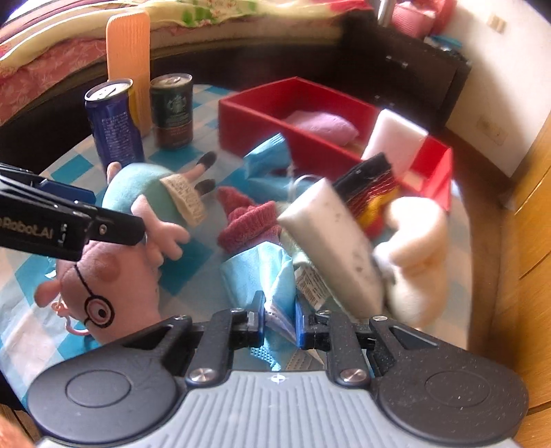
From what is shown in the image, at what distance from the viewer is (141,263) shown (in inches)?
5.52

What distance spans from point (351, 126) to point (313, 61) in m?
0.725

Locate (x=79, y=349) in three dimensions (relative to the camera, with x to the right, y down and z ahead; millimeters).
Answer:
(-159, 89, 146)

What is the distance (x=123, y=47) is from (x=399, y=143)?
1.137 feet

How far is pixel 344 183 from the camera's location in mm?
200

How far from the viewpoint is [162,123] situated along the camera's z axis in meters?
0.269

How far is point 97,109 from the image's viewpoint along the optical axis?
0.176 m

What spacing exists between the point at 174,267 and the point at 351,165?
0.187 meters

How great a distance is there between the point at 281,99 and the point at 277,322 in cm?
37.2

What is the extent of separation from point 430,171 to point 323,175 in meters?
0.212

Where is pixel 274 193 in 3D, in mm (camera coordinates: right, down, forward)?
(-4, -44, 247)

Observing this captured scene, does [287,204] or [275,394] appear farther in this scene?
[287,204]

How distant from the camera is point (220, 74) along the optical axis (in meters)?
0.614

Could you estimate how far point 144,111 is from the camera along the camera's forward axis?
0.282 meters

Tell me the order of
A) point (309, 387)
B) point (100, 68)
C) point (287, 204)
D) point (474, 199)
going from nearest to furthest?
point (309, 387) < point (287, 204) < point (100, 68) < point (474, 199)

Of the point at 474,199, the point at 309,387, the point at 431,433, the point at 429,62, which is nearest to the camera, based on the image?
the point at 431,433

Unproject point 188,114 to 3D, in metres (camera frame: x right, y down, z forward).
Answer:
(-0.111, -0.155, 0.278)

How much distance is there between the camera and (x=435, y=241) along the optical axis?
0.449ft

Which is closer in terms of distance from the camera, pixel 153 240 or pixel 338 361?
pixel 338 361

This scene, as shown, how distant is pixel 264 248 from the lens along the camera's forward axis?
14.7cm

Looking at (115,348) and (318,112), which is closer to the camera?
(115,348)

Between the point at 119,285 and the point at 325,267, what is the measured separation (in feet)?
0.419

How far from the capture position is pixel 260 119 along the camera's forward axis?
0.257 m
